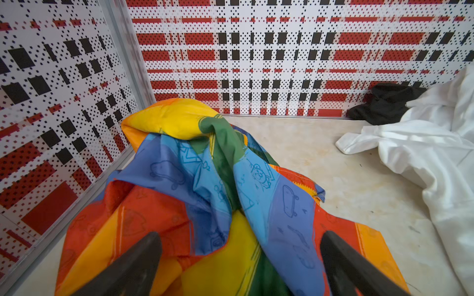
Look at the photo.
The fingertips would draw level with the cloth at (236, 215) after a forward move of 5 cm.
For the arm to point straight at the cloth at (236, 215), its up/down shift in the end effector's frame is 4 cm down.
